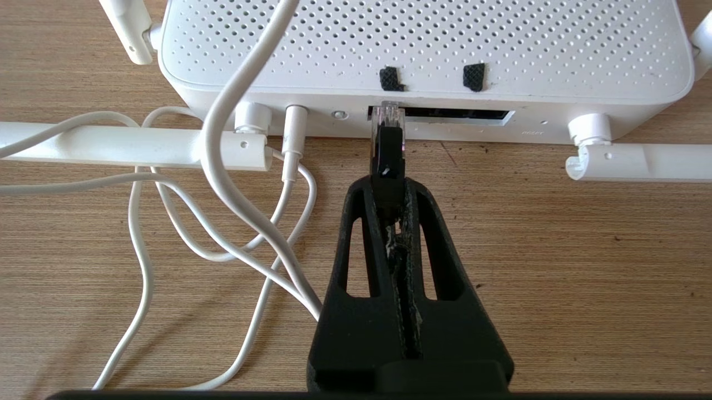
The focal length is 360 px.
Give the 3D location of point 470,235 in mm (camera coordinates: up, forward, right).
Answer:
(-13, 151, 48)

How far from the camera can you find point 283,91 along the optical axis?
13.1cm

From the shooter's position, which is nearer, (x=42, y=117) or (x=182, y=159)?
(x=182, y=159)

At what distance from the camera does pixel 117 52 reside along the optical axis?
177 mm

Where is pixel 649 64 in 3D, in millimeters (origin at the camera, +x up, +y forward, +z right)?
(52, 132, 108)

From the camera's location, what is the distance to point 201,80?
131mm

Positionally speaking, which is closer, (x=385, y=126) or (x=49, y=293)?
(x=385, y=126)

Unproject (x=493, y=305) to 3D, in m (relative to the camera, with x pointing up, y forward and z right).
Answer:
(-0.040, 0.143, 0.054)

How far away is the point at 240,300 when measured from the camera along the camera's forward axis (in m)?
0.143

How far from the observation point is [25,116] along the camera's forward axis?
16.8cm

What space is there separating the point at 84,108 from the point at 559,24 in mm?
209

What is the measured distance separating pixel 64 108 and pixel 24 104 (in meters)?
0.020

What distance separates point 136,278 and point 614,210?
202 millimetres

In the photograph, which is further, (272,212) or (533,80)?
(272,212)

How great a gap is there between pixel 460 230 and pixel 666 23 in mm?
110

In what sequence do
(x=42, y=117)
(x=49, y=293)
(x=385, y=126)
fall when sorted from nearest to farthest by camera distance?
1. (x=385, y=126)
2. (x=49, y=293)
3. (x=42, y=117)

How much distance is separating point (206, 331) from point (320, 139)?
0.093 meters

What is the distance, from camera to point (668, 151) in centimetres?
13.4

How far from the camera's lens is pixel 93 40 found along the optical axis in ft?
0.589

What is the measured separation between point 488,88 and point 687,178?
84mm

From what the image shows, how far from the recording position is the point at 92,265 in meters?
0.148

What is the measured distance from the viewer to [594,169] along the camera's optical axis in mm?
133

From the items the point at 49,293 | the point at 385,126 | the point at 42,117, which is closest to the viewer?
the point at 385,126
